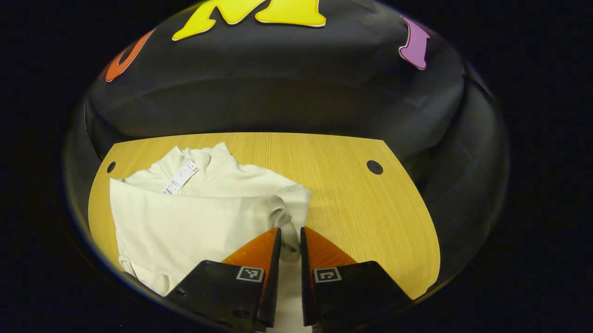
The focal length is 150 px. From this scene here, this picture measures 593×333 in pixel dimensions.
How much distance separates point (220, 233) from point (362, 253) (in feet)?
0.831

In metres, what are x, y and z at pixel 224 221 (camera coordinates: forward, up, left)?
(0.187, -0.084, 0.104)

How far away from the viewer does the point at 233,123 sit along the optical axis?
0.346 m

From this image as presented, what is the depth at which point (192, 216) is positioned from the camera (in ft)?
0.580

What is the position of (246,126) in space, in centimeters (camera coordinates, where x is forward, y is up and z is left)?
(35.8, 13.2, 13.0)

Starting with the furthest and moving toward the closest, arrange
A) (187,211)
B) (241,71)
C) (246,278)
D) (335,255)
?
1. (241,71)
2. (187,211)
3. (335,255)
4. (246,278)

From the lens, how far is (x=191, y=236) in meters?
0.157

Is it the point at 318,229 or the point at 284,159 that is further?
the point at 284,159

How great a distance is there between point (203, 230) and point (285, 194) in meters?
0.153

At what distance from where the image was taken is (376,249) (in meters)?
0.230

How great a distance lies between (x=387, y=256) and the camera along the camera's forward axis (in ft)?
0.718

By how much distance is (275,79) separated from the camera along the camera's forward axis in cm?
26.5

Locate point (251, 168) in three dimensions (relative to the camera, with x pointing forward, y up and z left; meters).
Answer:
(0.287, 0.005, 0.088)

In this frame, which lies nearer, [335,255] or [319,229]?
[335,255]

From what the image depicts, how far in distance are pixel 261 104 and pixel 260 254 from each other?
1.102ft

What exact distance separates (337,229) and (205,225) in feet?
0.745

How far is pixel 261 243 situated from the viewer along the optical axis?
99mm

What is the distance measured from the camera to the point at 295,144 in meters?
0.377

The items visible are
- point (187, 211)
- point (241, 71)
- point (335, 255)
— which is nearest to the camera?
point (335, 255)

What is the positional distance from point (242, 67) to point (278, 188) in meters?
0.308

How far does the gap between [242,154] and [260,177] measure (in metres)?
0.081

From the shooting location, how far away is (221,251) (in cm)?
16.0
